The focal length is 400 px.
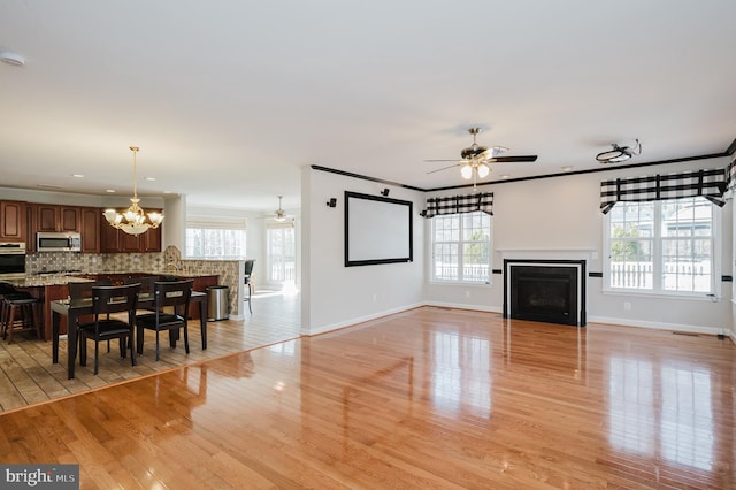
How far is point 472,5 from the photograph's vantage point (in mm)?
2021

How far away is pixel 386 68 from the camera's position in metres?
2.72

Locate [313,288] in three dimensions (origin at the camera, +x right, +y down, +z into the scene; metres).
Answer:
(-0.80, 0.63, 5.81)

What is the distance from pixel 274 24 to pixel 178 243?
7.66 metres

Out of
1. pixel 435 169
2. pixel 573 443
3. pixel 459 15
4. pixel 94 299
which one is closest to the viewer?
pixel 459 15

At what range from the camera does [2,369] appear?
4.17 m

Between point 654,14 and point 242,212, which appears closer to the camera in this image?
point 654,14

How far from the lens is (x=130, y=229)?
5.09 m

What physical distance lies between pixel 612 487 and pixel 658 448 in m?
0.68

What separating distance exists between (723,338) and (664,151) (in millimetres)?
2619

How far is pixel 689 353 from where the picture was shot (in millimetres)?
4629

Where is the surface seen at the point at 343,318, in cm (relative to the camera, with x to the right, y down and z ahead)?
(-40, 118, 636)

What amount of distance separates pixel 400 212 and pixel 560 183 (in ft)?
9.28

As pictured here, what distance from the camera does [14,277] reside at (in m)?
6.82

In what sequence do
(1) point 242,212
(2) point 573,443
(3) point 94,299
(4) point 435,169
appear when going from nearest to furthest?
(2) point 573,443 < (3) point 94,299 < (4) point 435,169 < (1) point 242,212

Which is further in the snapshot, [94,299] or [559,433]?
[94,299]

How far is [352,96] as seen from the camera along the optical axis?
3.21 meters

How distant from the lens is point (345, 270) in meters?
6.40

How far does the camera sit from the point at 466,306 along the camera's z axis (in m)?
7.81

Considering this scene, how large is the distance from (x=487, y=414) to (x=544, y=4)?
2.76 meters

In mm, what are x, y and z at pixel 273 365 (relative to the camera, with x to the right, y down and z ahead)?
(-1046, 1324, 4355)

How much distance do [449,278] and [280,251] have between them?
5928mm

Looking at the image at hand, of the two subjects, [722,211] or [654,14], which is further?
[722,211]
